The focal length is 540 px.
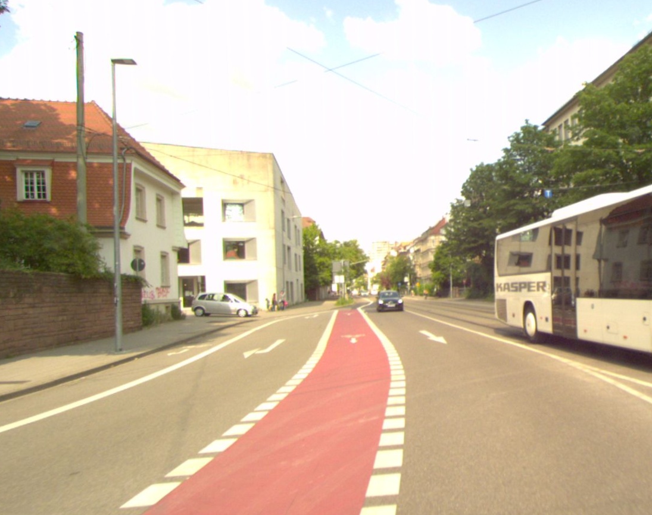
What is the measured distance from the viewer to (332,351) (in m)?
15.8

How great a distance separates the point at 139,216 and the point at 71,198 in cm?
342

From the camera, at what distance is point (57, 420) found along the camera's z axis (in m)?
9.77

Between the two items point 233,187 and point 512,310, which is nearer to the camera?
point 512,310

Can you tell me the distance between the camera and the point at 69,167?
28428 mm

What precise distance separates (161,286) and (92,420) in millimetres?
24018

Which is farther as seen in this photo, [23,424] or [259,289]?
[259,289]

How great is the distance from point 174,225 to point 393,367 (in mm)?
26101

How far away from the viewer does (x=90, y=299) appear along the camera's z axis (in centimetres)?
2240

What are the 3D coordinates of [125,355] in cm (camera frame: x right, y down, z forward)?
(-534, 292, 1803)

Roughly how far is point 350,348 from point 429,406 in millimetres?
8637

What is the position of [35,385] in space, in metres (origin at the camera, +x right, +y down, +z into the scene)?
(-5.57, 2.69, 13.32)

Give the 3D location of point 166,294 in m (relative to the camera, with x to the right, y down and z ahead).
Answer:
(-7.99, 2.13, 33.88)

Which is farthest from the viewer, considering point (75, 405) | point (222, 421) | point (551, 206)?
point (551, 206)

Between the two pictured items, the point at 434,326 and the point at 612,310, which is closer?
the point at 612,310

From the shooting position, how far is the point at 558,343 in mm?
13263

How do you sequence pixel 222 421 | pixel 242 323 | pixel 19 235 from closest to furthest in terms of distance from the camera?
pixel 222 421, pixel 19 235, pixel 242 323

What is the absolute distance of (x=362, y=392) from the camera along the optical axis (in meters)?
9.48

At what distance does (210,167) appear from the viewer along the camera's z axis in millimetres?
51102

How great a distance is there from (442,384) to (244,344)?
1190cm

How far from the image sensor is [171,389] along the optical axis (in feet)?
38.8

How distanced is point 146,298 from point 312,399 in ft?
75.9

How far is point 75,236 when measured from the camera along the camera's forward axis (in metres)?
21.2
